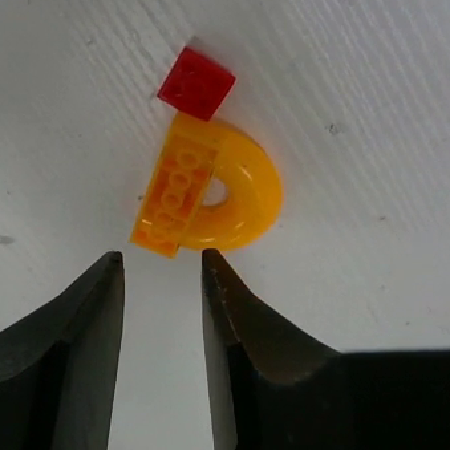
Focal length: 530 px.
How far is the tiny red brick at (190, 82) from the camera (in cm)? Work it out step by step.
Actual size ≈ 1.6 cm
Edges: (171, 70), (222, 101)
Size in pixels = sqrt((222 - 171)^2 + (101 - 70)^2) = 60 px
Distance from the camera = focal length * actual size / size in pixels = 530 * 1.6 / 60 = 14.1 cm
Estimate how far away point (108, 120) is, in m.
0.16
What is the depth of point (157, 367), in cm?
21.9
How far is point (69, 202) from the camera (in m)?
0.18
